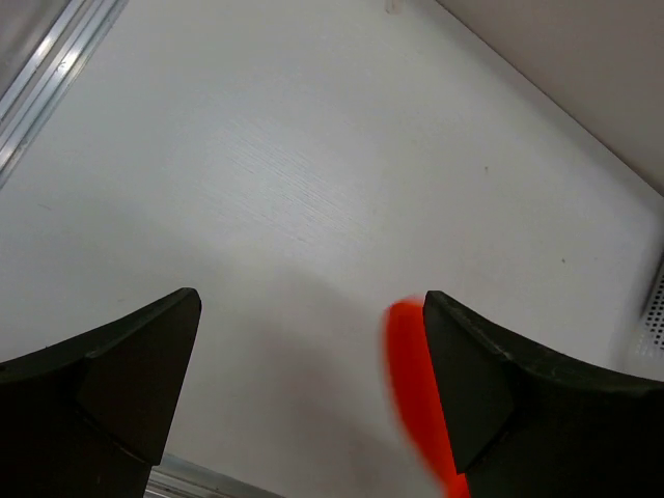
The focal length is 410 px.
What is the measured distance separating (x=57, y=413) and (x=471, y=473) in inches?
3.79

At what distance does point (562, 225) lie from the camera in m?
0.65

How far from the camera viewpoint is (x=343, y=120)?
1.760ft

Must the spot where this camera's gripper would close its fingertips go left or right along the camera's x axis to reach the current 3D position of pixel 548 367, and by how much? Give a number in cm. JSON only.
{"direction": "right", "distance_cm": 4.8}

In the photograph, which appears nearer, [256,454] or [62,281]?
[62,281]

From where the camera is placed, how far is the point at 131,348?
0.328 ft

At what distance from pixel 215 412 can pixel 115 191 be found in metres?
0.28

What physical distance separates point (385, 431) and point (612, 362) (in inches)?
17.10

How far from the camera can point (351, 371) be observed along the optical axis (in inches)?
21.16

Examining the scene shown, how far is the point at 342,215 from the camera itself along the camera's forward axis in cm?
53.5

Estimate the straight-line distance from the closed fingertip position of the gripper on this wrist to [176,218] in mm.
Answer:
366

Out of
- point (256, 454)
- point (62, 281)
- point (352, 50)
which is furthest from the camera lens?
point (352, 50)

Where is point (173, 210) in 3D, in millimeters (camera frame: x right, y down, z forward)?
(-174, -50, 470)

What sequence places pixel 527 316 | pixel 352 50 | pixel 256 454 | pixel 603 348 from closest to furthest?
pixel 256 454
pixel 352 50
pixel 527 316
pixel 603 348

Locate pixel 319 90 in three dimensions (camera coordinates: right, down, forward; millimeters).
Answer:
(-7, -210, 526)

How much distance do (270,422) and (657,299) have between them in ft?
2.26

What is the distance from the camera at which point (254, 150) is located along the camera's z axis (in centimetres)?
49.9

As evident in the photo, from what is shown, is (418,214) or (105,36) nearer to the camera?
(105,36)

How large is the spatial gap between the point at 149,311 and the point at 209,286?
0.38 meters

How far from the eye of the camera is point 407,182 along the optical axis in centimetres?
56.5

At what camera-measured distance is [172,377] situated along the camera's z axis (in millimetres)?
126

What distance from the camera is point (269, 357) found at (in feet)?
1.65

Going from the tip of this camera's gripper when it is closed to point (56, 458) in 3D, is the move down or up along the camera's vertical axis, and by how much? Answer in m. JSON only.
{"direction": "down", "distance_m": 0.021}

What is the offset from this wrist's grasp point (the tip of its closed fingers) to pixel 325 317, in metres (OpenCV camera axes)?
(0.007, 0.067, 0.377)

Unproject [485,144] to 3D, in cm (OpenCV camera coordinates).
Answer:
(24.1, -16.2, 60.7)

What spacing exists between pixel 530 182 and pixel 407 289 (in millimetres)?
273

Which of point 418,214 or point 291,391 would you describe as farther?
point 418,214
